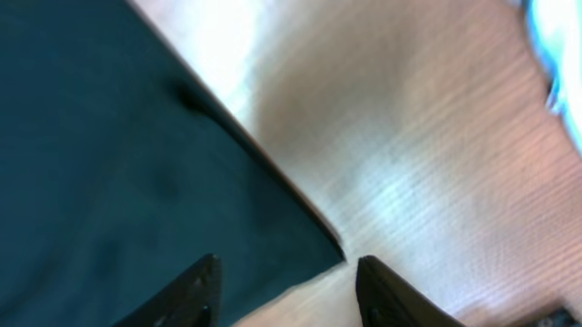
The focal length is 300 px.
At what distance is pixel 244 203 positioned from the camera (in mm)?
195

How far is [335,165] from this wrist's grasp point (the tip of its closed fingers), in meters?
0.10

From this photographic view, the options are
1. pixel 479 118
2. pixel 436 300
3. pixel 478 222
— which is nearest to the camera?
pixel 479 118

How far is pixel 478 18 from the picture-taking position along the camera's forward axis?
0.16 metres

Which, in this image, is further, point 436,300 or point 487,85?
point 436,300

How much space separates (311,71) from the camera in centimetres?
16.5

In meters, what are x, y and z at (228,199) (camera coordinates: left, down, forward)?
(0.039, 0.024, 0.194)

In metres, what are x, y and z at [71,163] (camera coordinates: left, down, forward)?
(0.135, 0.000, 0.183)

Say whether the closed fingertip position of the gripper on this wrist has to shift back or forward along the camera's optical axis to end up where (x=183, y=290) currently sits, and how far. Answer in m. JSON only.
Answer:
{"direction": "back", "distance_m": 0.027}

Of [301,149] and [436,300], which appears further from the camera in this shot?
[436,300]

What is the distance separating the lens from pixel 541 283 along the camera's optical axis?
0.741 feet

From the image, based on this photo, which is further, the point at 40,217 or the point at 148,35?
the point at 40,217

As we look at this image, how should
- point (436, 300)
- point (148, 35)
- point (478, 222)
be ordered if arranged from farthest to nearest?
point (436, 300) > point (478, 222) > point (148, 35)

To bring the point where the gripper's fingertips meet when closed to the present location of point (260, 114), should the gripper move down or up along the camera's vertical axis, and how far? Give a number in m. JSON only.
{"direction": "up", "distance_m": 0.063}

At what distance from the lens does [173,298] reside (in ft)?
0.21

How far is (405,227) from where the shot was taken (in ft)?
0.67

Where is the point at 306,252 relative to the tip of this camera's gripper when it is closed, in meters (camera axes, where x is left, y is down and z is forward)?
(-0.014, 0.029, 0.116)

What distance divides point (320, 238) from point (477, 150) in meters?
0.12

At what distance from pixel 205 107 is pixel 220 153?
29 millimetres

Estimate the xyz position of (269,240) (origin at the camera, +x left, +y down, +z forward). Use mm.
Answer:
(13, 55, 206)

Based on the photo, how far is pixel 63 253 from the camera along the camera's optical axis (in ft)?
0.68

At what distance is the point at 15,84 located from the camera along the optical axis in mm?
164

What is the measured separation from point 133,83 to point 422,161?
179mm

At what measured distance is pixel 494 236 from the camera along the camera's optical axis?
0.21 meters

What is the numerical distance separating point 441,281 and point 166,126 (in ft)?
0.74

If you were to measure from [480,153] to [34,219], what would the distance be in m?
0.30

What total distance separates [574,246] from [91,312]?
36.8 cm
